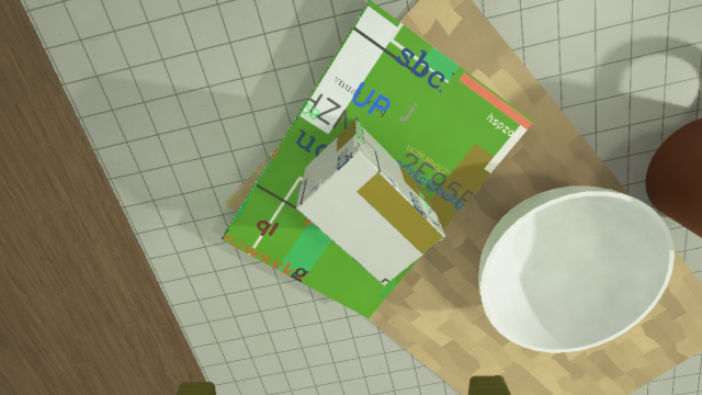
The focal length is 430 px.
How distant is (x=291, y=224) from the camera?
318mm

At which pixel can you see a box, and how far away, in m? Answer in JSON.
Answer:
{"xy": [369, 204], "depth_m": 0.237}

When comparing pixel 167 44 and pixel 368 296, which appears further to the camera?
pixel 368 296

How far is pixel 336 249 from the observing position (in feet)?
1.07

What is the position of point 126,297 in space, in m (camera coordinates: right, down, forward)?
(-0.601, 0.269, 1.163)

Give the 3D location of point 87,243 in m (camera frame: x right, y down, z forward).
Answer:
(-0.665, 0.115, 1.096)

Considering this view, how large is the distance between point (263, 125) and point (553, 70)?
0.20m

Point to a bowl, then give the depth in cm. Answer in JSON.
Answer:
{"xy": [574, 268], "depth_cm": 35.2}

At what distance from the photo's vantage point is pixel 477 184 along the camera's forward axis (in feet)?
1.01

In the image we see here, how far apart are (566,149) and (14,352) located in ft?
4.97

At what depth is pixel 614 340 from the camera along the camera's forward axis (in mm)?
390

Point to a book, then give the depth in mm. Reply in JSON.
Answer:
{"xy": [405, 121], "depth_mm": 289}

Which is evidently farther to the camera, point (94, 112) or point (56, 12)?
point (94, 112)

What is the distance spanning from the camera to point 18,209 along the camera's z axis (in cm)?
105.6

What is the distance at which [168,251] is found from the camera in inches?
13.77

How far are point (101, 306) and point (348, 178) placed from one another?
119.8 cm

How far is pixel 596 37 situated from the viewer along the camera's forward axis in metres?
0.29

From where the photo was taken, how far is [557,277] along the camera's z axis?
0.35 metres

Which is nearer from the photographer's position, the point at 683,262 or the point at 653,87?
the point at 653,87

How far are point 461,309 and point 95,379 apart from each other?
1.31 metres
